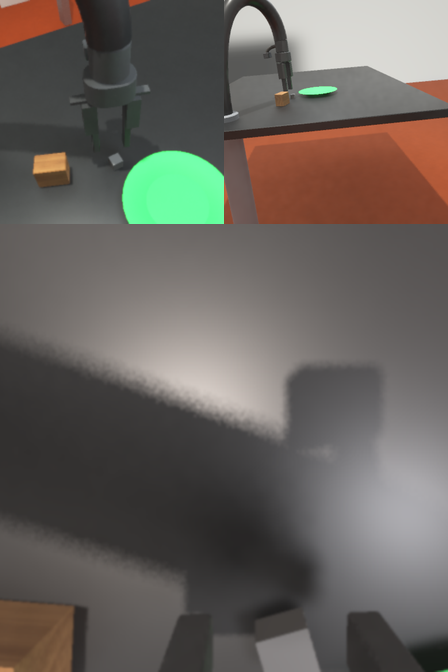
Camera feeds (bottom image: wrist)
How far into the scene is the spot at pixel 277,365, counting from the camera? 0.178 m
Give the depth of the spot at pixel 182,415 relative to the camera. 0.182 m
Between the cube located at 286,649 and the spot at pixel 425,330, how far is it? 0.129 m
